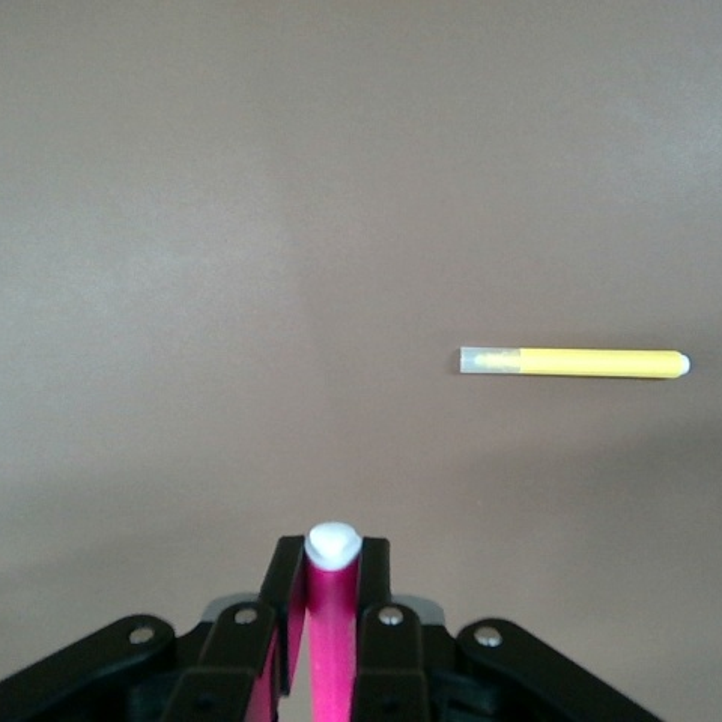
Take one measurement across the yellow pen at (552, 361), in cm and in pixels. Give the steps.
Physical span ≈ 13.1 cm
Opposite edges: (460, 359), (689, 365)
Span in pixels = √((689 - 460)² + (365 - 359)²) = 229 px
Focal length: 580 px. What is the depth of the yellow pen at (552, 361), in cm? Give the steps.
Distance from the camera = focal length × physical span / span in pixels = 580 × 13.1 / 229 = 33.2 cm
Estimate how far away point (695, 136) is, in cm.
33.1
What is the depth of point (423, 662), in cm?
10.4
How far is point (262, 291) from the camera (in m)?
0.361
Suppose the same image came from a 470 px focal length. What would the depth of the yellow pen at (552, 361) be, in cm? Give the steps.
Distance from the camera = focal length × physical span / span in pixels = 470 × 13.1 / 229 = 26.9 cm
